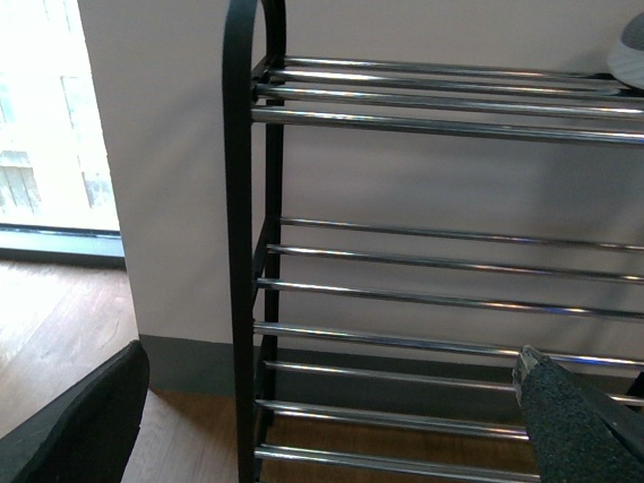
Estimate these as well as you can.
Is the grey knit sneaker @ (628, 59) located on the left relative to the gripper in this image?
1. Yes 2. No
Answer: 2
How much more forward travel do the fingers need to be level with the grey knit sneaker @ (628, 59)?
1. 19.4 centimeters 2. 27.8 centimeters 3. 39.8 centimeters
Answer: 2
